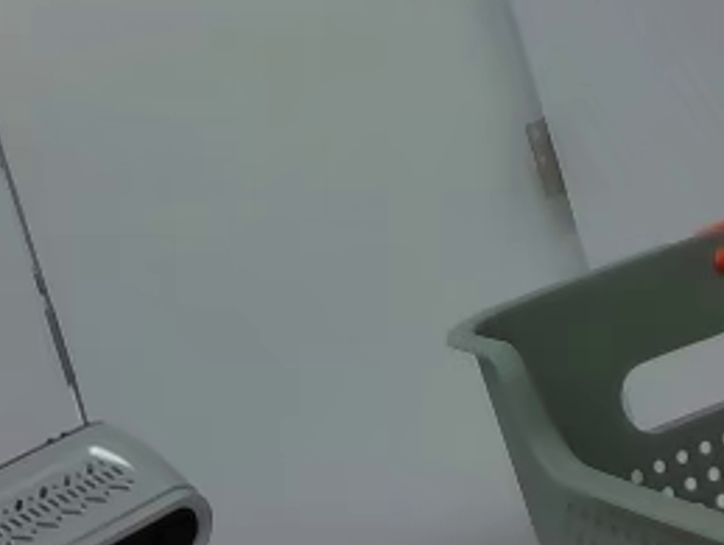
The camera is separated from the spot at column 356, row 398 by 96.4 centimeters.
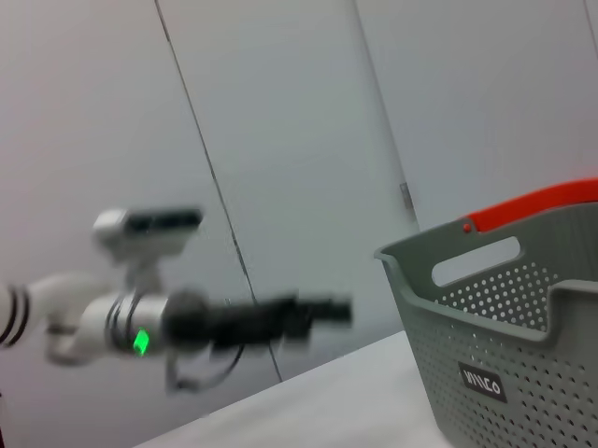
The camera is separated from the spot at column 207, row 49 by 89.1 centimeters.
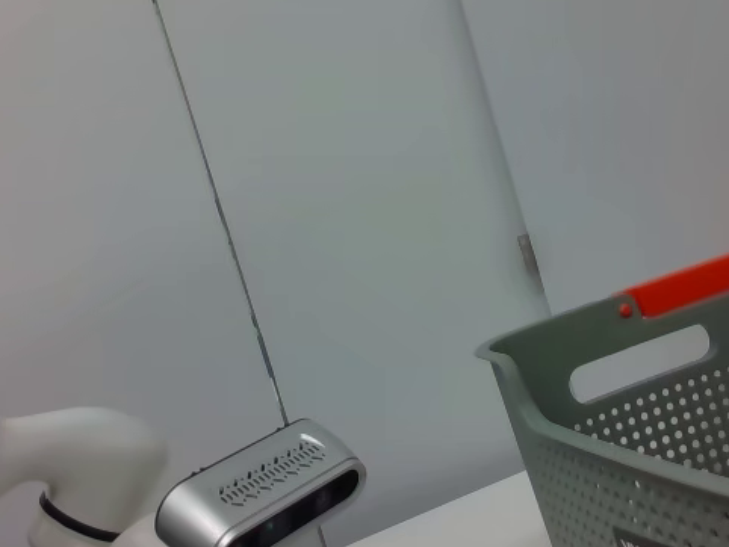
The camera is separated from the spot at column 56, row 38 by 88.5 centimeters.
